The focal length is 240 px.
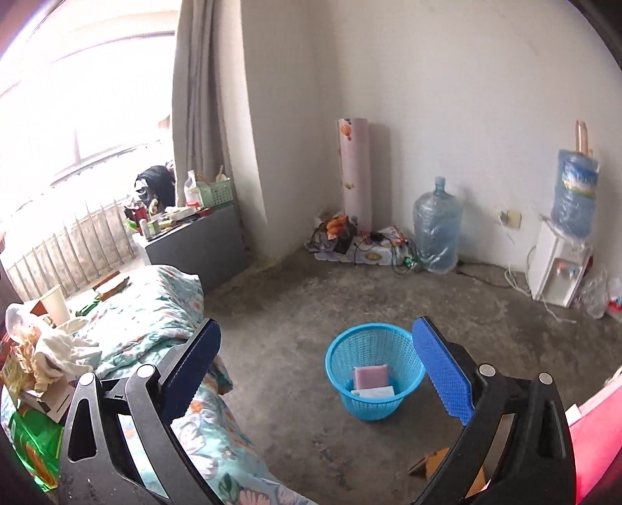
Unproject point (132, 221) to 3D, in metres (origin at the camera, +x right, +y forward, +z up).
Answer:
(-1.353, 1.328, 0.251)

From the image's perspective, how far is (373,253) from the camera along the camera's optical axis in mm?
1277

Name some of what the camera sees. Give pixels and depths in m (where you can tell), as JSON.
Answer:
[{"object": "pink sponge", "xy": [371, 376], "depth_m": 0.631}, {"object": "spare water jug", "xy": [437, 229]}, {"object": "water dispenser", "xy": [560, 268]}, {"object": "cluttered grey cabinet", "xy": [194, 237], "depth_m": 1.090}]

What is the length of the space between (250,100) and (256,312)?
1.073 meters

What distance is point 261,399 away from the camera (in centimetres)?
64.6

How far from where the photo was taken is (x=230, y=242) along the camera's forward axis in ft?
4.205

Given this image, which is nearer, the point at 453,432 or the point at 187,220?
the point at 453,432

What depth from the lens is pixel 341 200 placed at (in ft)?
5.390

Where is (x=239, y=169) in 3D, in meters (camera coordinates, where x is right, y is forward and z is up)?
(-0.468, 1.285, 0.512)

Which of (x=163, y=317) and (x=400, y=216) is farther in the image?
(x=400, y=216)

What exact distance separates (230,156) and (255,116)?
1.075 feet

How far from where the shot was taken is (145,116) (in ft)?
5.086

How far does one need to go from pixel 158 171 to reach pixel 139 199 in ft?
0.825

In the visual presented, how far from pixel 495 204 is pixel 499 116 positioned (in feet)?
1.614

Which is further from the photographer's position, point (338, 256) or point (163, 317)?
point (338, 256)

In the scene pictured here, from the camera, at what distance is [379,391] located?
0.593 m

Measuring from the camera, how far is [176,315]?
0.352 metres

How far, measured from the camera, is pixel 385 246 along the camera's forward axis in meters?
1.270
